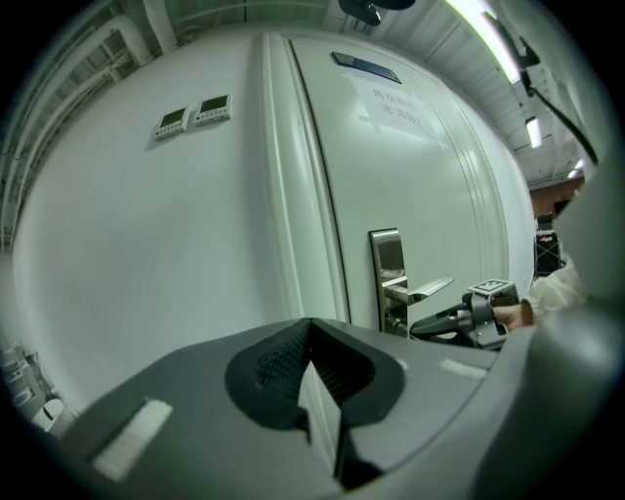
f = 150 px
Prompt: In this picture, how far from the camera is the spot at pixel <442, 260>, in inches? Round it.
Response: 12 inches

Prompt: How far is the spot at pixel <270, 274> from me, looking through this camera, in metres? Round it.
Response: 0.23 metres

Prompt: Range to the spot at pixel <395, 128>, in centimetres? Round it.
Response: 29 centimetres

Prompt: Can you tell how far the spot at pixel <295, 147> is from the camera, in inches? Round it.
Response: 9 inches

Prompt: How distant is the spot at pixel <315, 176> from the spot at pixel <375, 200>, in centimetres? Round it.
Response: 12 centimetres

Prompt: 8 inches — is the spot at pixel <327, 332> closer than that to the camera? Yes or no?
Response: yes

